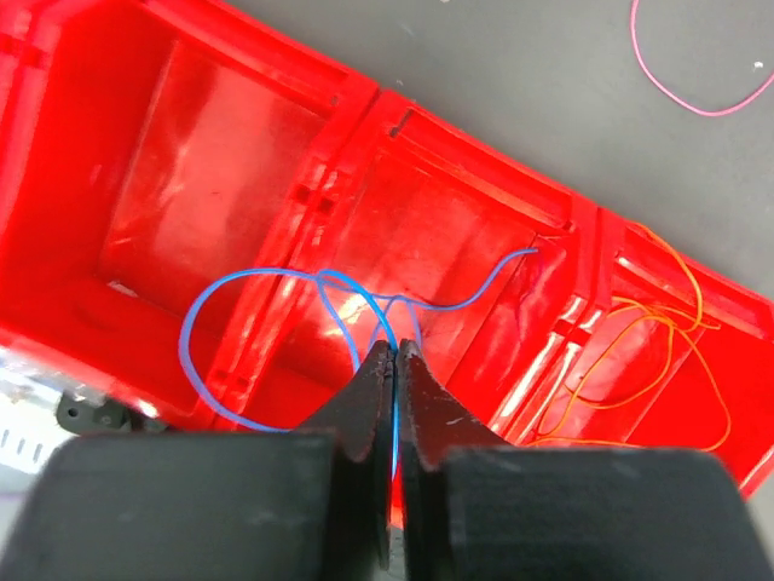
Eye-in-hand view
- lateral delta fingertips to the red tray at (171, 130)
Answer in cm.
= left: 12.5
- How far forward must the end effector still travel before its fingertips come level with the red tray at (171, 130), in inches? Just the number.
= 5.9
